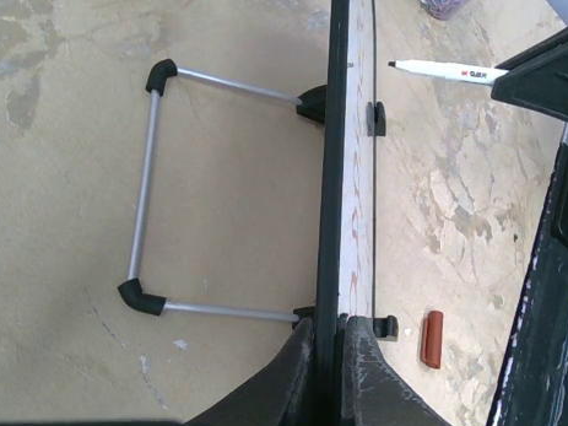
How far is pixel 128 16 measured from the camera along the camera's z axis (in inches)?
13.93

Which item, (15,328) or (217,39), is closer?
(15,328)

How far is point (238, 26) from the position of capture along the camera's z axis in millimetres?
394

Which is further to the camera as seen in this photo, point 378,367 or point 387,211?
point 387,211

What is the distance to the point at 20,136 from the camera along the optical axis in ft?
0.983

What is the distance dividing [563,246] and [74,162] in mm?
437

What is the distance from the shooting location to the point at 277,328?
327 millimetres

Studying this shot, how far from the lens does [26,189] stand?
291 mm

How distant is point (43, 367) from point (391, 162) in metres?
0.280

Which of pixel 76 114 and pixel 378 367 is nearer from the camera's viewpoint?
pixel 378 367

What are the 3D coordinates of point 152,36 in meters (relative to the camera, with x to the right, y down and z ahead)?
(-0.081, -0.112, 0.357)

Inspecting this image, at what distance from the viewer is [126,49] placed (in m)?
0.346

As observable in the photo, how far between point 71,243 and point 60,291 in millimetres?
26

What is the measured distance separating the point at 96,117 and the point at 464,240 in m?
0.292

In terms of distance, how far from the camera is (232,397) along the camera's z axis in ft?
0.290

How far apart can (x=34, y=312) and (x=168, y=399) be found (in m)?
0.078

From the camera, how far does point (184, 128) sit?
0.345m

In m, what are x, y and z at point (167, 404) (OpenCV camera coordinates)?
(-0.060, 0.101, 0.284)

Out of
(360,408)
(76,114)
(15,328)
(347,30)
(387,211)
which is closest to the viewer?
(360,408)

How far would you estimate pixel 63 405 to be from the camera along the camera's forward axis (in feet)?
0.864

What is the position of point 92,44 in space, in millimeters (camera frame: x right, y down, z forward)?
(-111, -99, 336)

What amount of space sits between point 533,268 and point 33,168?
1.321 ft

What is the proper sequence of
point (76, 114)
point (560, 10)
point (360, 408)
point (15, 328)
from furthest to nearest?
1. point (560, 10)
2. point (76, 114)
3. point (15, 328)
4. point (360, 408)
